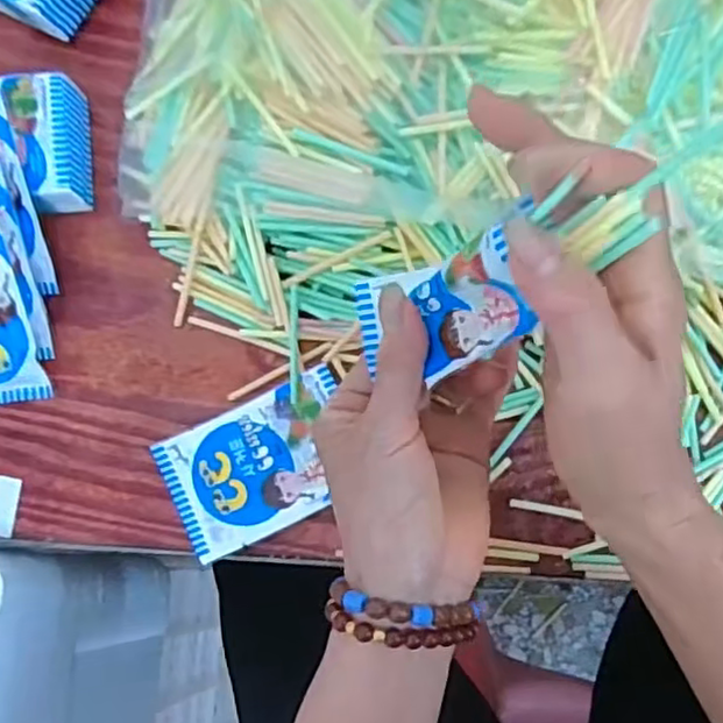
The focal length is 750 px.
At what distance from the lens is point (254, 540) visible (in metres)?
0.393

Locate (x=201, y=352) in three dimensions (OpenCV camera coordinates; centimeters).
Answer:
(-8.7, -0.2, 42.6)

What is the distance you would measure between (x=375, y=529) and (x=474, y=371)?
0.077m

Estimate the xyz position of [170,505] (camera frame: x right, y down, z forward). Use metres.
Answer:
(-0.102, 0.080, 0.404)

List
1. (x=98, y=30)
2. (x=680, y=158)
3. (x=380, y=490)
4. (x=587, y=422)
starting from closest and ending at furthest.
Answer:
(x=587, y=422), (x=380, y=490), (x=680, y=158), (x=98, y=30)

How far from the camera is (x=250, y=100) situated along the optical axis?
0.413 meters

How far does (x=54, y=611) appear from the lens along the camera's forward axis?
0.436 metres

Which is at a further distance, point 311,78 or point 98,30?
point 98,30

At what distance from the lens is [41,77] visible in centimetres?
45.5

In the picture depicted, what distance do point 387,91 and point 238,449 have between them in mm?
199

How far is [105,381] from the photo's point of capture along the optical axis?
17.04 inches

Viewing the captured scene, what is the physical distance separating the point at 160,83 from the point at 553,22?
0.672ft

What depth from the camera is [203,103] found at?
16.66 inches

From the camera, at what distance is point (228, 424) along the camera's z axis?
410 millimetres

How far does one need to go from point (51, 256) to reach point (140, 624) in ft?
0.880

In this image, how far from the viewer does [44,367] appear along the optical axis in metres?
0.434

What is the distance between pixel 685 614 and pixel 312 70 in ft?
1.010

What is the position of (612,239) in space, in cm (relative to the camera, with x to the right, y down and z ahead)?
(8.1, -3.8, 24.2)

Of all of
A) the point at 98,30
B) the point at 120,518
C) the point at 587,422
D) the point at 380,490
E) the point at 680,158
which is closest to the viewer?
the point at 587,422

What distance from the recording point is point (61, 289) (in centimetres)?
44.5

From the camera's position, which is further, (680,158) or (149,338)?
(149,338)

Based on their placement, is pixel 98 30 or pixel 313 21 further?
pixel 98 30

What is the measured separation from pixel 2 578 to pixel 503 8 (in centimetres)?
38.1
